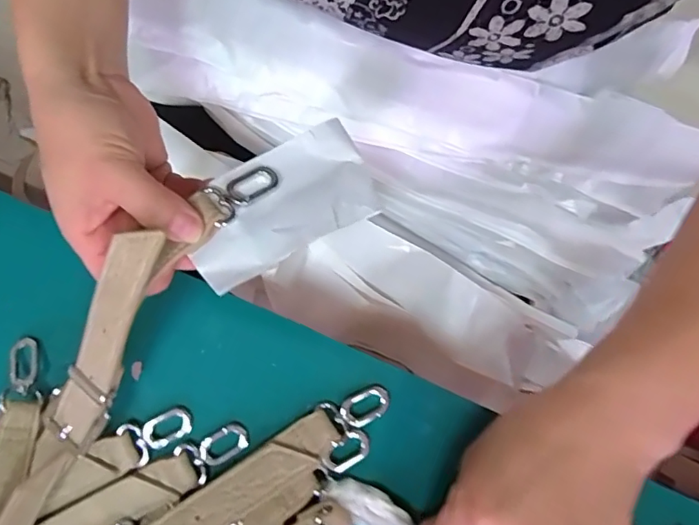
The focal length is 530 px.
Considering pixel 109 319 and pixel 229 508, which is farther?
pixel 229 508

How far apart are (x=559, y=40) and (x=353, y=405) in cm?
22.4

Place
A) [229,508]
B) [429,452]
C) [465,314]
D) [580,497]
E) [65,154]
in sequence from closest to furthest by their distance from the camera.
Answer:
1. [65,154]
2. [580,497]
3. [229,508]
4. [429,452]
5. [465,314]

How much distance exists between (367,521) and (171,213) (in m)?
0.211

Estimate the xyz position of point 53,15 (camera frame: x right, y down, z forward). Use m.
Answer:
(-0.152, -0.126, 0.242)

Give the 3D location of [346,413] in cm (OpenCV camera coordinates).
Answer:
(-0.5, 8.7, 32.8)

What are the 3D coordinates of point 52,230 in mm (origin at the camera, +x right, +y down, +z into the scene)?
(-198, -21, 328)

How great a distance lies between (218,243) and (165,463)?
15.0 centimetres

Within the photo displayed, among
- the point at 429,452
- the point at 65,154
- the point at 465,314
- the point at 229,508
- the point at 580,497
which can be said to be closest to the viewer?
the point at 65,154

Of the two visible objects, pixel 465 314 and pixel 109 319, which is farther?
pixel 465 314

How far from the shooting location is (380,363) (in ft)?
1.119

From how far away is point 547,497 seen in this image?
0.269 m

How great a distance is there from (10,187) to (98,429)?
2.558 ft

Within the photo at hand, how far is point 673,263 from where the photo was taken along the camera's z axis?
312mm

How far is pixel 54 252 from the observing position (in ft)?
1.076

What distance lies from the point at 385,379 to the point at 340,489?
2.63 inches

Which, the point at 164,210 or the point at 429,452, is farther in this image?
the point at 429,452

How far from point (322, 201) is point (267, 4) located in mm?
162

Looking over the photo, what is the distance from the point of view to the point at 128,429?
0.314m

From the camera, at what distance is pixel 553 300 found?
1.706ft

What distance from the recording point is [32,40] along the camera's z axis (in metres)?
0.232

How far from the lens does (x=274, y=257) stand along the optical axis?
0.246 m

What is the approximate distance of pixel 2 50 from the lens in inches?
40.75
